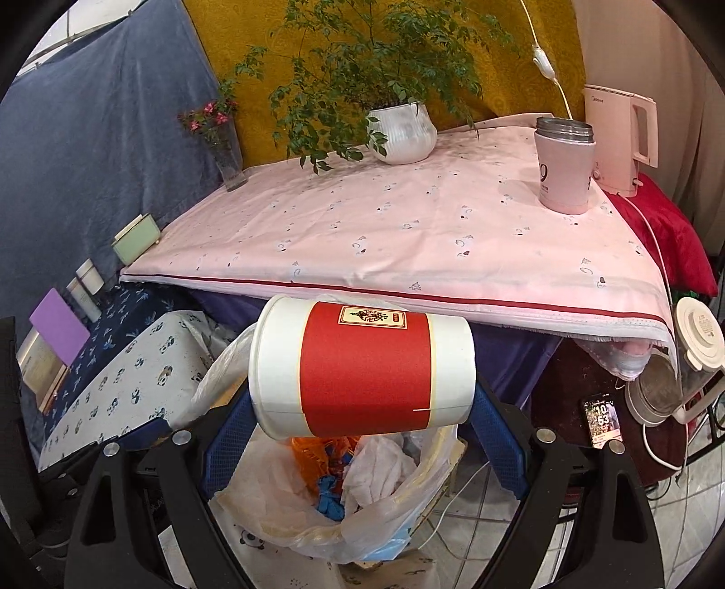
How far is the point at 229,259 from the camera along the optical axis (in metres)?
0.402

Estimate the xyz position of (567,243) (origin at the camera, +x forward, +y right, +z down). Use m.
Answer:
(0.235, 0.214, -0.065)

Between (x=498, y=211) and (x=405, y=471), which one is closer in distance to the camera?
(x=405, y=471)

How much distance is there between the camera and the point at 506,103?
0.532 m

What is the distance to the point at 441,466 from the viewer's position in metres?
0.159

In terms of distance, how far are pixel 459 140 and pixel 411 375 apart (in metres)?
0.743

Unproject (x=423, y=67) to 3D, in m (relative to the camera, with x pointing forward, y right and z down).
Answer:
(0.359, 0.105, -0.423)

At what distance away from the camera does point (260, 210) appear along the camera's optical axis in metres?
0.592

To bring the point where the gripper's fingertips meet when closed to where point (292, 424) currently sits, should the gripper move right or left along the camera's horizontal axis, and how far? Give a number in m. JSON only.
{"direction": "left", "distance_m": 0.028}

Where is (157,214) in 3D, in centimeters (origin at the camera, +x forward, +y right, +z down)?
(89.0, -86.3, -37.6)

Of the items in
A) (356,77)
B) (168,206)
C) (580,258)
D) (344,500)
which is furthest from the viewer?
(168,206)

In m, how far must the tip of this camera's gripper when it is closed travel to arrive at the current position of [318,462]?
0.281

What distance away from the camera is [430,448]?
0.552 ft

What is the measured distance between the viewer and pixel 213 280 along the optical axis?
1.354 ft

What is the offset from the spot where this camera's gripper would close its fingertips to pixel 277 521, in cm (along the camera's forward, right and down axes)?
(2.7, -6.6, 12.5)

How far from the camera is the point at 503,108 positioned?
1.799 ft

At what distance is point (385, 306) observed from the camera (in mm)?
273

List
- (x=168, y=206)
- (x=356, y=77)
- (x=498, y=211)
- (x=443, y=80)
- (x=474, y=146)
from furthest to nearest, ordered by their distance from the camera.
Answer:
(x=168, y=206), (x=474, y=146), (x=356, y=77), (x=443, y=80), (x=498, y=211)

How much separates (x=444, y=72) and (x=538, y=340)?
516mm

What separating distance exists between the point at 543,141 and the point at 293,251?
0.363 metres

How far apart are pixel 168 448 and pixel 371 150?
625mm

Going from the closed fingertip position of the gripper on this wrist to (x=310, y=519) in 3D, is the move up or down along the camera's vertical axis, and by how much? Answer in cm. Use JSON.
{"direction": "down", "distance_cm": 17.0}

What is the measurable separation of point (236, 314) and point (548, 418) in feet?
2.742

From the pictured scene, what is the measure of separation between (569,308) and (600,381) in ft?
1.193

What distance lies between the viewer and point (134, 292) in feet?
2.366

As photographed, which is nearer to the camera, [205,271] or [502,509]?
[205,271]

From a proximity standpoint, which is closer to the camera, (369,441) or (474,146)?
(369,441)
